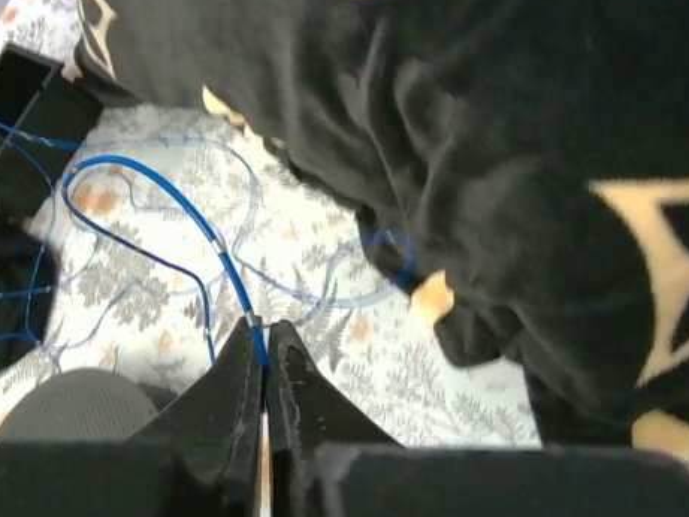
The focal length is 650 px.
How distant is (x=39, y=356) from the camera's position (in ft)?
1.96

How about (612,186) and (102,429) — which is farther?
(102,429)

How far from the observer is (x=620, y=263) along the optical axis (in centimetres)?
29.7

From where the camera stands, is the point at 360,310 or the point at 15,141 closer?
the point at 360,310

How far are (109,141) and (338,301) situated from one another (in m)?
0.34

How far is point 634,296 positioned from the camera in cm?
30.4

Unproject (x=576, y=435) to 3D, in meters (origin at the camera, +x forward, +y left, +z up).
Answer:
(0.390, -0.132, -0.102)

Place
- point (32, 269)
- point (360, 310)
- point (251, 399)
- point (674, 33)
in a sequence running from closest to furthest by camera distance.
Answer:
point (251, 399) < point (674, 33) < point (360, 310) < point (32, 269)

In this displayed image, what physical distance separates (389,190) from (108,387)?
0.25 metres

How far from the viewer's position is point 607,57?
0.901ft

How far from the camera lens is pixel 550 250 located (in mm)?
311

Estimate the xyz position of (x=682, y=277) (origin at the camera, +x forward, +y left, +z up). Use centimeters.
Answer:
(29.9, -14.6, -0.8)

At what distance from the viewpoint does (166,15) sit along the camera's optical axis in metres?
0.44

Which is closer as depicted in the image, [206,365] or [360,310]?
[360,310]

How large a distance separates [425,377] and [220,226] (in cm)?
23.1

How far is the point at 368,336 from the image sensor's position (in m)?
0.48

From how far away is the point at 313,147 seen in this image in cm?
42.3

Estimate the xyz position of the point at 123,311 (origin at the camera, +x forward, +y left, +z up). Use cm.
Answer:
(57.7, 20.4, -4.9)

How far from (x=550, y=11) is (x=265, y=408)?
24.5 cm

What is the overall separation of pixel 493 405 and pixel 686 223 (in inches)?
7.26

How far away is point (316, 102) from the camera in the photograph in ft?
1.27

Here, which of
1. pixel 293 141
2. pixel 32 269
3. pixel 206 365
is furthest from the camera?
pixel 32 269

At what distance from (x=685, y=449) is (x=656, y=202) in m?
0.17
